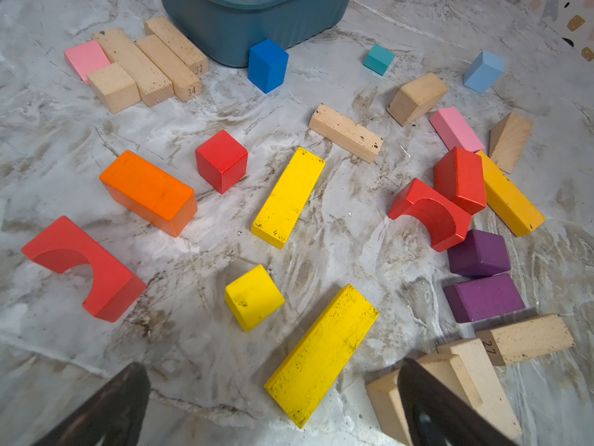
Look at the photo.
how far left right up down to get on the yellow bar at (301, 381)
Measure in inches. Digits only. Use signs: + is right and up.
[0.7, -2.3]
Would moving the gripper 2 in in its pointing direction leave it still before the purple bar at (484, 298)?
yes
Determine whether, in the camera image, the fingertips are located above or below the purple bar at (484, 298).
below
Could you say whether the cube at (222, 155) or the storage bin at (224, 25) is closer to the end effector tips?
cube
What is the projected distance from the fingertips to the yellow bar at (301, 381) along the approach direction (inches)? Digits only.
1.4
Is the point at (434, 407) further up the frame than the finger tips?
no
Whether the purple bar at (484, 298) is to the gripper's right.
yes
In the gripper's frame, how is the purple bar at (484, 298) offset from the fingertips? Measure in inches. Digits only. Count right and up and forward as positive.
[6.6, -1.9, 3.7]
